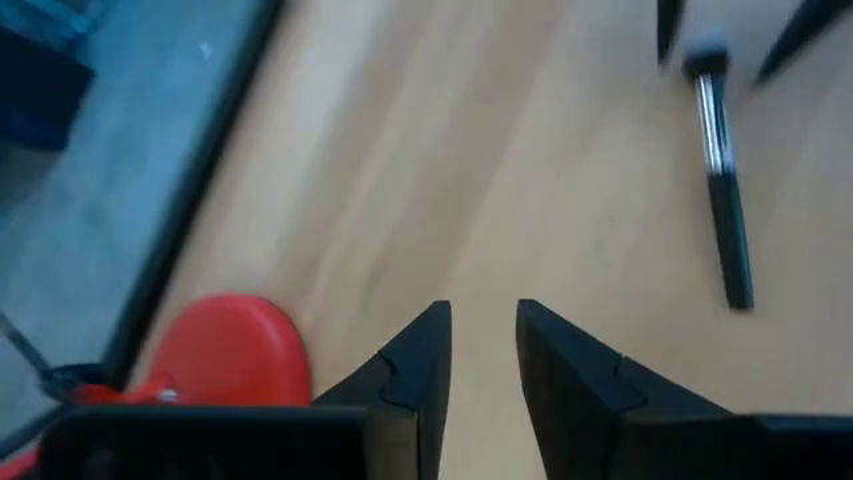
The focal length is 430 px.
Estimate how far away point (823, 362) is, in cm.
18.8
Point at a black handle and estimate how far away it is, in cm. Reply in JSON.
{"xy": [724, 180], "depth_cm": 21.2}
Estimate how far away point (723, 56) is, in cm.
22.4
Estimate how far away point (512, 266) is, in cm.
25.4
